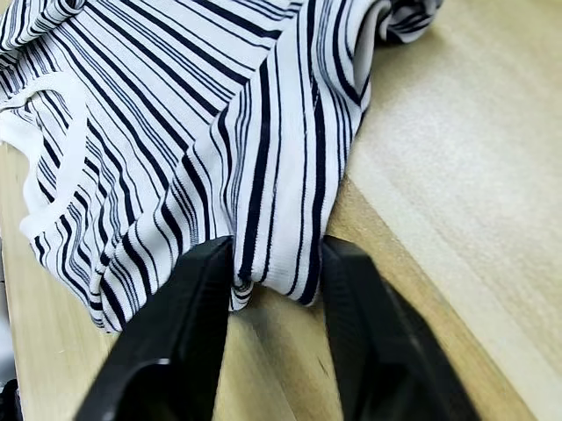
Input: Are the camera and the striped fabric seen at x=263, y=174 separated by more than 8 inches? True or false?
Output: false
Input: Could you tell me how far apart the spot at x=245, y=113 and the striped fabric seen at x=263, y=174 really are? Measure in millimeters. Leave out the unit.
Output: 30
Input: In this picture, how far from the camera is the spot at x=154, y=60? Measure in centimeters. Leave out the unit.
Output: 15.0
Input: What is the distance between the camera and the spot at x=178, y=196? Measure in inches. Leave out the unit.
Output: 4.7
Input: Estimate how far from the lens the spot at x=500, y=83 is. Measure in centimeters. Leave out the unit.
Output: 7.4
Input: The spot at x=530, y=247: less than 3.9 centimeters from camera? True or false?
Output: false
